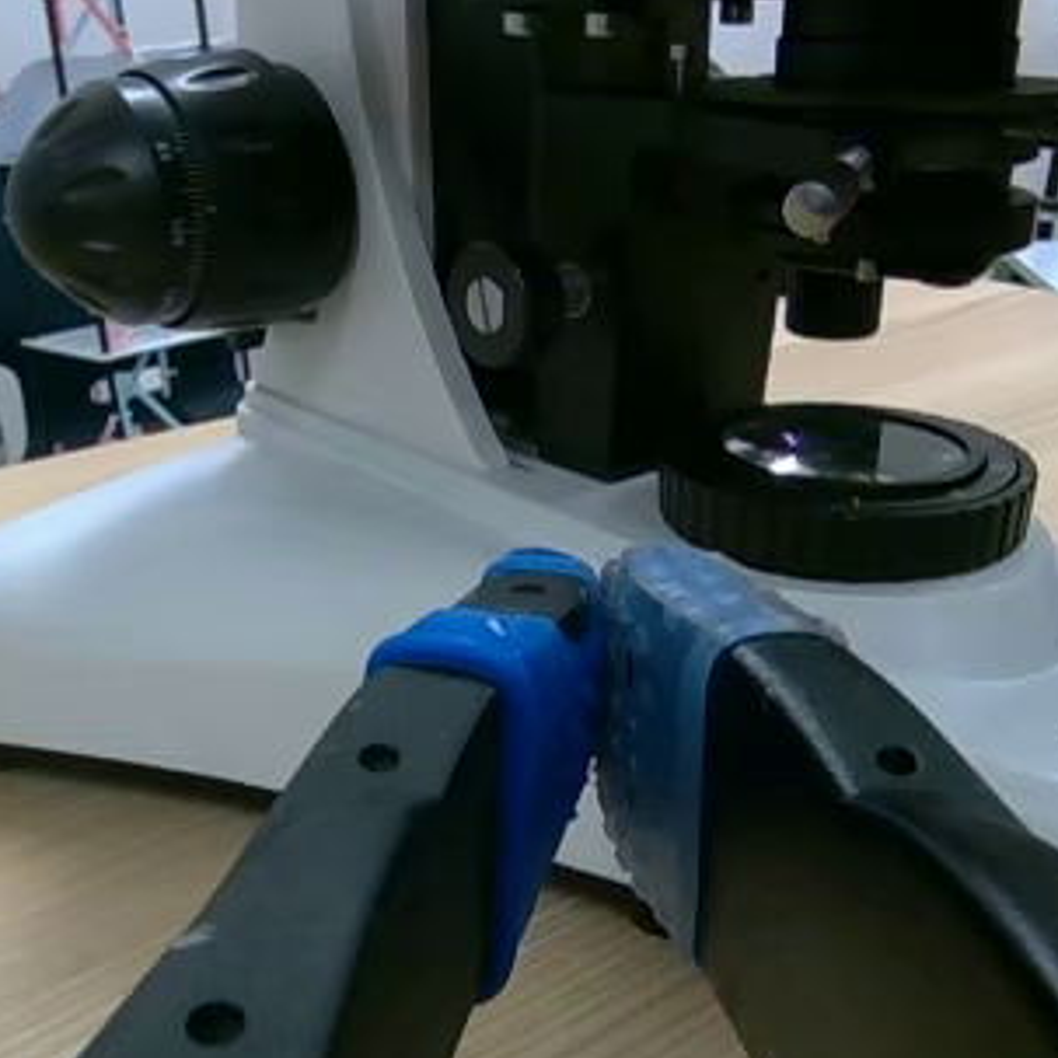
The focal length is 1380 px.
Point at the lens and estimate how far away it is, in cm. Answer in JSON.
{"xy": [850, 466], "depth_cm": 23.5}
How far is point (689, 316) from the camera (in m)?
0.249
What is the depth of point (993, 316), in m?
0.715
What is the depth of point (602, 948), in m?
0.253
